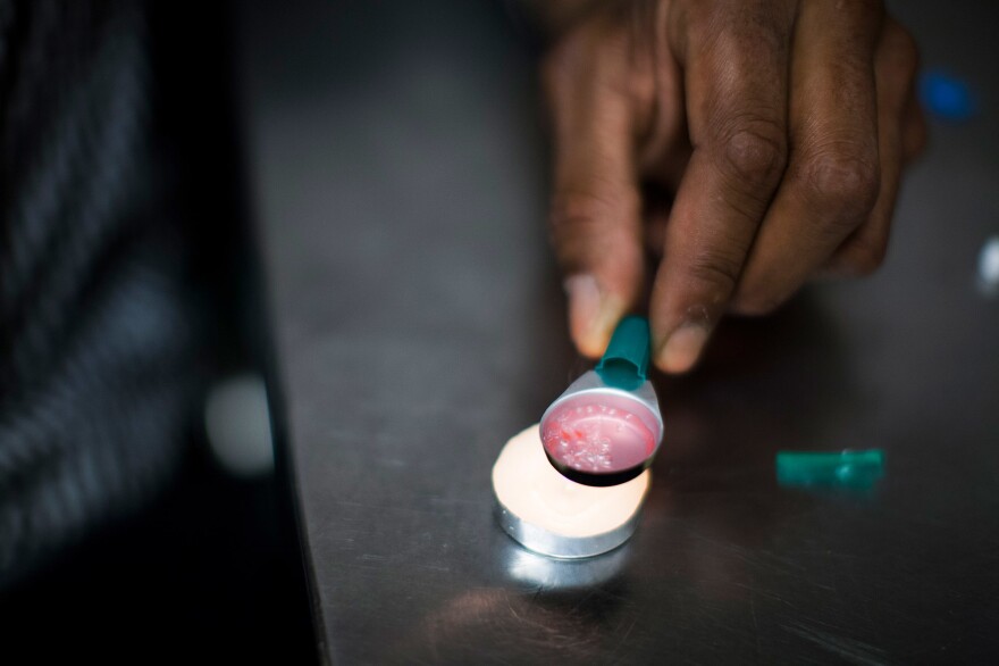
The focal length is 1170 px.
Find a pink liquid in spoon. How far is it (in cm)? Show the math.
Position in the image: (597, 438)
Opposite edges: (542, 432), (655, 444)
Size in pixels = sqrt((655 - 542)**2 + (444 - 432)**2) = 114 px
True size ~ 2.7 cm
Distance = focal length * true size / size in pixels = 1170 * 2.7 / 114 = 27.7 cm
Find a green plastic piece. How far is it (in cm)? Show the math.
Position in the image: (830, 468)
Opposite edges: (777, 469), (883, 467)
Size in pixels = sqrt((883 - 777)**2 + (469 - 467)**2) = 106 px
True size ~ 2.7 cm
Distance = focal length * true size / size in pixels = 1170 * 2.7 / 106 = 29.8 cm
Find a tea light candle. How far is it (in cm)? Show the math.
Position in the image: (561, 504)
Opposite edges: (493, 475), (632, 532)
Size in pixels = sqrt((632 - 493)**2 + (532 - 475)**2) = 150 px
True size ~ 3.5 cm
Distance = focal length * true size / size in pixels = 1170 * 3.5 / 150 = 27.3 cm
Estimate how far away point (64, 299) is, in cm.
37.3
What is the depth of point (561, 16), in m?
0.38
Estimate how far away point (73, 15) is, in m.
0.38
